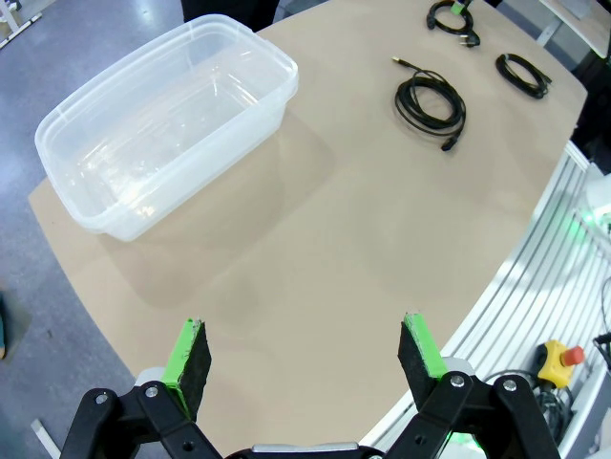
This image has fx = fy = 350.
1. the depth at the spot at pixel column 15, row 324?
114.8 centimetres
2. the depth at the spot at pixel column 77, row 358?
115.8 centimetres
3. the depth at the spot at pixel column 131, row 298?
40.4 centimetres
